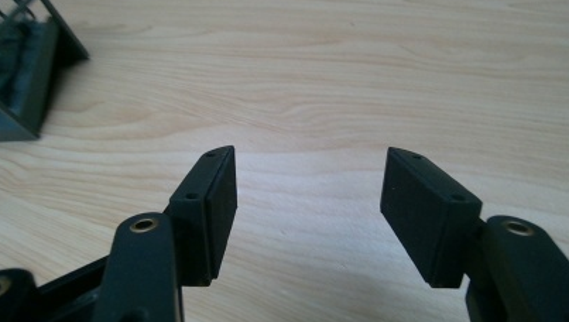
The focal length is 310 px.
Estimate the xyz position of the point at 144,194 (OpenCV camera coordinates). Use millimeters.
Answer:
(-83, 20, 181)

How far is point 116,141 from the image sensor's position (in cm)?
20.8

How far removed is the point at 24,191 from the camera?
195mm

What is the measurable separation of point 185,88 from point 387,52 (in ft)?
0.49

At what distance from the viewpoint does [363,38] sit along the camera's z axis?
23.4 centimetres

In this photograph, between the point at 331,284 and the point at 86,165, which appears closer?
the point at 331,284

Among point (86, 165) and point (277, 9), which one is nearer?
point (86, 165)

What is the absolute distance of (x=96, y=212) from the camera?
0.587ft

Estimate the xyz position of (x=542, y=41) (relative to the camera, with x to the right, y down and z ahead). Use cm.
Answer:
(17.6, -8.1, 20.8)

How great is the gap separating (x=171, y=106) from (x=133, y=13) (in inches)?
6.14

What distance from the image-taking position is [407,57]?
0.22m

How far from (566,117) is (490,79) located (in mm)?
45

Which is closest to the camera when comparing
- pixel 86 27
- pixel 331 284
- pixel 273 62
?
pixel 331 284

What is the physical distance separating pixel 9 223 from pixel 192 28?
0.20m

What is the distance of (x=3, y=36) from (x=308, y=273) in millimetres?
260

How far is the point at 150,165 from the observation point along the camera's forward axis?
19.2 centimetres

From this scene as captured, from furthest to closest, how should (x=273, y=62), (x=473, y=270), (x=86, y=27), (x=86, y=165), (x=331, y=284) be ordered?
1. (x=86, y=27)
2. (x=273, y=62)
3. (x=86, y=165)
4. (x=331, y=284)
5. (x=473, y=270)

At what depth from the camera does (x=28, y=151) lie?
0.705 ft

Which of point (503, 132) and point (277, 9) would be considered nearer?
point (503, 132)

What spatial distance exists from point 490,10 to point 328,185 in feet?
0.65

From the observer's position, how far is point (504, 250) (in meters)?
0.06

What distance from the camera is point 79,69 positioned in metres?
0.26

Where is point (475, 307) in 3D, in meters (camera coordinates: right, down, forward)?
(0.042, 0.032, 0.067)
